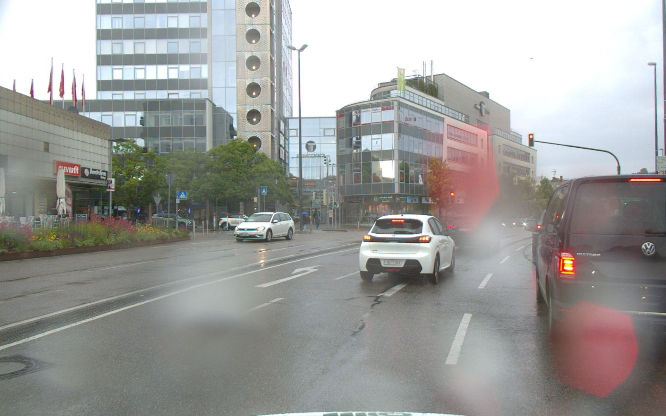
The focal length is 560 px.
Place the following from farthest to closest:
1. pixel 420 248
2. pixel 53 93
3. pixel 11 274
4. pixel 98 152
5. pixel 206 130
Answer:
pixel 206 130 → pixel 98 152 → pixel 53 93 → pixel 11 274 → pixel 420 248

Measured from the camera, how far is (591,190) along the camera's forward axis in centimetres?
598

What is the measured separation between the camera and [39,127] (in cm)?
3456

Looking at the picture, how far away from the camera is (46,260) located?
17316 mm

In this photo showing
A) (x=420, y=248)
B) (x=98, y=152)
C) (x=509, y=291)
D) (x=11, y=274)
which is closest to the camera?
(x=509, y=291)

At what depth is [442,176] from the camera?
78611mm

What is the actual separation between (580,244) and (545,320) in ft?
2.91

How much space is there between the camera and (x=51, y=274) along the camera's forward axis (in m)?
13.3

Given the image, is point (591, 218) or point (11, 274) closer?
point (591, 218)

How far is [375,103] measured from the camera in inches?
3035

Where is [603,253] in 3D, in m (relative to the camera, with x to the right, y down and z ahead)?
(2.88, 0.51, 6.08)

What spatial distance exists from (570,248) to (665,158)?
22.0 meters

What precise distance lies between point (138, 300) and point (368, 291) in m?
4.24

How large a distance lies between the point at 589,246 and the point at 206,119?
2936 inches

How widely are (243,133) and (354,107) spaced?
15.9m

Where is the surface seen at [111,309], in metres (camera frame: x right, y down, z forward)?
(-3.50, 1.55, 8.67)

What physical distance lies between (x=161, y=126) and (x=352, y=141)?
26412 millimetres

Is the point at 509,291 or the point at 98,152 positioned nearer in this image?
the point at 509,291

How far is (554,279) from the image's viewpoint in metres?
6.13

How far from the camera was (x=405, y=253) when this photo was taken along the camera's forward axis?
11555 mm

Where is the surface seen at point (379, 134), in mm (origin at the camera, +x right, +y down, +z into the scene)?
(5582, -9146, 76616)

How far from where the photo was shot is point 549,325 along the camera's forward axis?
615 cm
